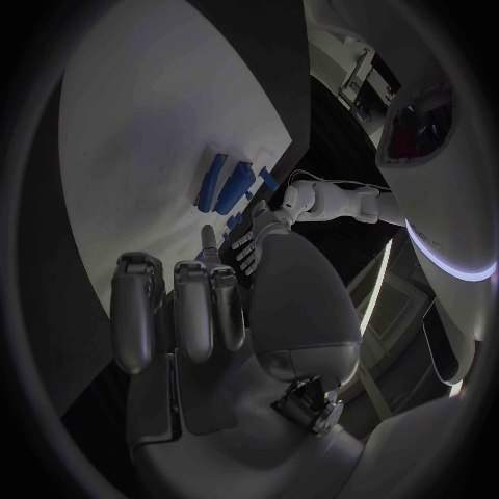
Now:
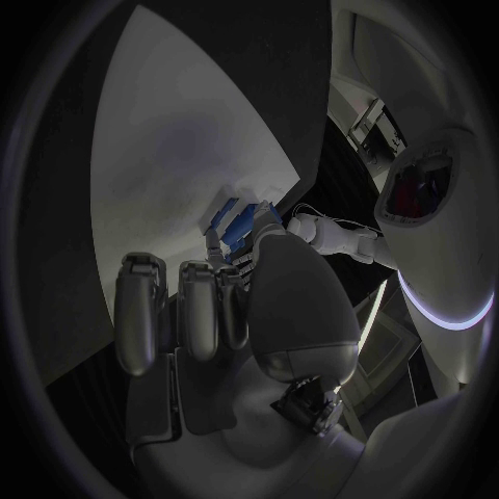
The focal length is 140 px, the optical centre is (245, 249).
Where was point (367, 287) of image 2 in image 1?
[373, 248]
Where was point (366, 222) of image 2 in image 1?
[367, 181]
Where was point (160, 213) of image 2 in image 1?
[140, 183]
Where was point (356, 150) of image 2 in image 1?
[348, 109]
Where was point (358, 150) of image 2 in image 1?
[350, 109]
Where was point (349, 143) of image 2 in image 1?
[341, 103]
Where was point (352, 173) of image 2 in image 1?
[347, 133]
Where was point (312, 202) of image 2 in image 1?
[308, 167]
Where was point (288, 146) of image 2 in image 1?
[274, 97]
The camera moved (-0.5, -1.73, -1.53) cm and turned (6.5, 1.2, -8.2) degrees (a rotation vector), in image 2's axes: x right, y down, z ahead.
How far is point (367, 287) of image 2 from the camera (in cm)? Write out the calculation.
In image 1: (373, 248)
Lens distortion: too large to triangulate
Depth ≈ 111.4 cm
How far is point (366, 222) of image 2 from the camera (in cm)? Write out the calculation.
In image 1: (367, 181)
Lens distortion: too large to triangulate
Depth ≈ 102.1 cm
